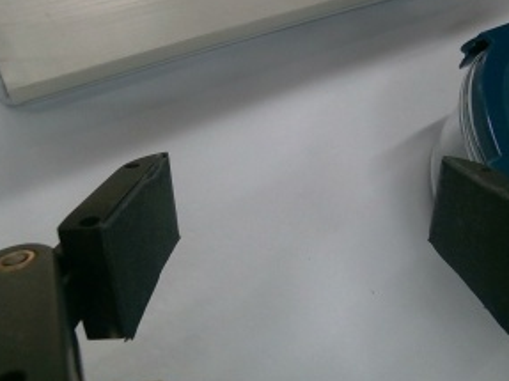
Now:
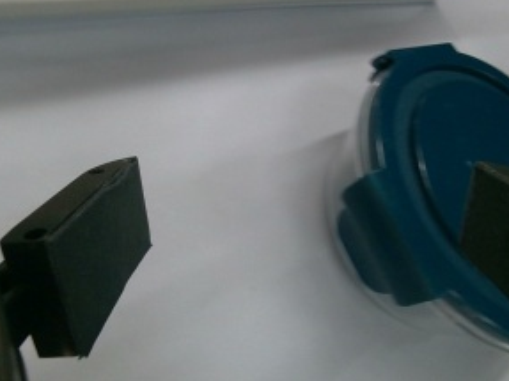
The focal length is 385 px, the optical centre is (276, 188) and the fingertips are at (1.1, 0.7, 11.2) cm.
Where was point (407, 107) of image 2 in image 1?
out of view
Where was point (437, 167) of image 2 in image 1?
out of view
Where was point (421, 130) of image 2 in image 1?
out of view
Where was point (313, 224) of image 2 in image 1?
[419, 221]
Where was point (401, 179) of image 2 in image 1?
out of view
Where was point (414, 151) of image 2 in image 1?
out of view
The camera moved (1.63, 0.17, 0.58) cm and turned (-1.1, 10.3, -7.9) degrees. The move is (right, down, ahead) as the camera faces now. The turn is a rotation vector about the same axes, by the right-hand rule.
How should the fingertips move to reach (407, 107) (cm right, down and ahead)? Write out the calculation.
In image 1: out of view, so can't triangulate
Estimated depth ≈ 16.4 cm
Right of the camera = (x - centre x) * depth / focal length = (407 - 276) * 16.4 / 385 = 5.6 cm
Down from the camera = (y - centre y) * depth / focal length = (107 - 188) * 16.4 / 385 = -3.5 cm
Offset = (right, down, depth) - fingertips = (5.6, -3.5, 16.4) - (1.1, 0.7, 11.2) = (4.5, -4.2, 5.2) cm
Between the fingers? no
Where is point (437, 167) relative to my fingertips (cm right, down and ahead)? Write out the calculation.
In image 1: out of view, so can't triangulate
Estimated depth ≈ 15.3 cm
Right of the camera = (x - centre x) * depth / focal length = (437 - 276) * 15.3 / 385 = 6.4 cm
Down from the camera = (y - centre y) * depth / focal length = (167 - 188) * 15.3 / 385 = -0.8 cm
Offset = (right, down, depth) - fingertips = (6.4, -0.8, 15.3) - (1.1, 0.7, 11.2) = (5.3, -1.5, 4.1) cm
Between the fingers? no
